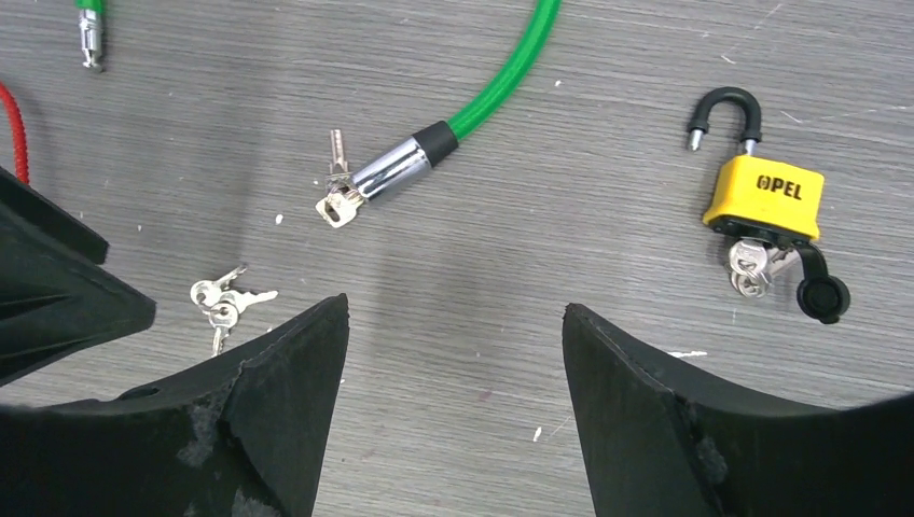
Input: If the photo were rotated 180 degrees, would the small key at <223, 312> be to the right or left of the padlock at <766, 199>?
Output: Right
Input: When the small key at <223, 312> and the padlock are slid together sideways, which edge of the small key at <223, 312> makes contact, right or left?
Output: Right
